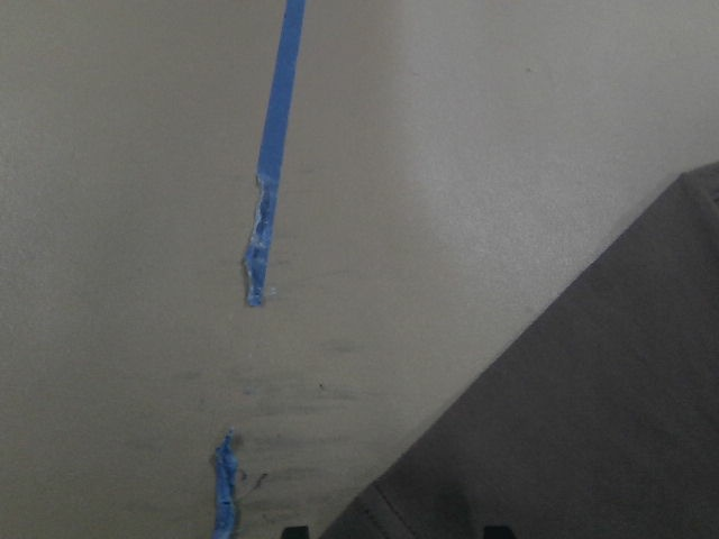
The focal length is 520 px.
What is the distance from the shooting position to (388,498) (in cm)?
16.5

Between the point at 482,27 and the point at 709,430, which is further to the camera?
the point at 482,27

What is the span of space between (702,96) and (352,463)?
256mm

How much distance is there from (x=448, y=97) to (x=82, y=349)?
7.53 inches

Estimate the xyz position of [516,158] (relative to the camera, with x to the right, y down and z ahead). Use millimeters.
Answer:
(71, -52, 237)

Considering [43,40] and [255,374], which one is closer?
[255,374]

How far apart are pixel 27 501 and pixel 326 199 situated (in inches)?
5.70

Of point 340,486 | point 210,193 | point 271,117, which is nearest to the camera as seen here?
point 340,486

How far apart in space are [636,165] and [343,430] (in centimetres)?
18.2

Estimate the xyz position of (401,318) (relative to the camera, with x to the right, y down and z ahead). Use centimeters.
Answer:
(1.6, 1.7, 19.5)

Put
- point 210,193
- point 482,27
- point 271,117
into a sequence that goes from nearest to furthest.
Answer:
point 210,193
point 271,117
point 482,27

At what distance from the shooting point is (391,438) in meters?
0.174

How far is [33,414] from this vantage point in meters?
0.168

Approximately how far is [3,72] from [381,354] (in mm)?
212

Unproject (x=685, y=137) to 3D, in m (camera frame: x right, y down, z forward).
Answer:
(0.159, -0.066, 0.254)

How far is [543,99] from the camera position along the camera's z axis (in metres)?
0.257

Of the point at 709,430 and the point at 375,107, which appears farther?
the point at 375,107

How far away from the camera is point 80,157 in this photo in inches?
8.52

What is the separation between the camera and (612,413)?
7.26 inches

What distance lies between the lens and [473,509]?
166mm

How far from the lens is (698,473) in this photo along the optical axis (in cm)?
17.7

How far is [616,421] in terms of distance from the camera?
18.3 cm

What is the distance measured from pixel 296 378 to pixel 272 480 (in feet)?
0.109
